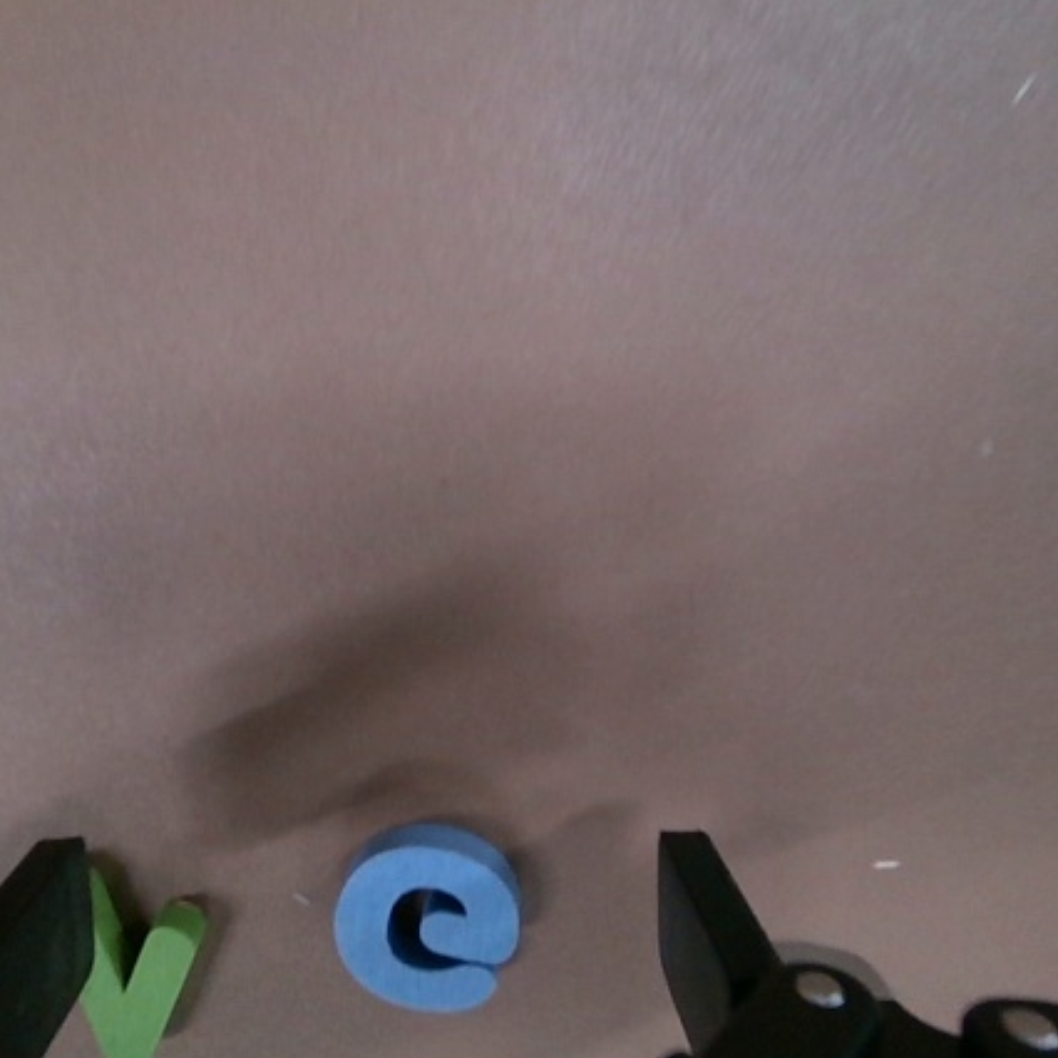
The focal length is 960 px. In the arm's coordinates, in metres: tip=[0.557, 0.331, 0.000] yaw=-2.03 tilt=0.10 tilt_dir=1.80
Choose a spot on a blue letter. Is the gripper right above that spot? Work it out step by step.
Blue letter: pixel (428, 905)
Spot straight below the gripper: (374, 850)
Error right in the image ≈ 0.009 m
Error up in the image ≈ -0.011 m
Image right, in the arm's axes = (cos(yaw), sin(yaw)) = (cos(-2.03), sin(-2.03)) = (-0.443, -0.896)
Image up, in the arm's axes = (-sin(yaw), cos(yaw)) = (0.896, -0.443)
Move = error right × image right + error up × image up = 0.009 × (-0.443, -0.896) + (-0.011) × (0.896, -0.443) = (-0.014, -0.003) m
Target = tip + move = (0.557, 0.331) + (-0.014, -0.003) = (0.543, 0.328) m
Length of the move = √((-0.014)² + (-0.003)²) = 0.014 m
Lined up (within 0.02 m)? 0.014 < 0.02, so yes
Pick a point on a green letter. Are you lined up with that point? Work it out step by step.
Green letter: pixel (125, 1004)
Spot straight below the gripper: (374, 850)
Error right in the image ≈ -0.044 m
Error up in the image ≈ -0.030 m
Image right, in the arm's axes = (cos(yaw), sin(yaw)) = (cos(-2.03), sin(-2.03)) = (-0.443, -0.896)
Image up, in the arm's axes = (-sin(yaw), cos(yaw)) = (0.896, -0.443)
Move = error right × image right + error up × image up = -0.044 × (-0.443, -0.896) + (-0.030) × (0.896, -0.443) = (-0.007, 0.053) m
Target = tip + move = (0.557, 0.331) + (-0.007, 0.053) = (0.550, 0.384) m
Length of the move = √((-0.007)² + 0.053²) = 0.053 m
Lined up (within 0.02 m)? 0.053 ≥ 0.02, so no
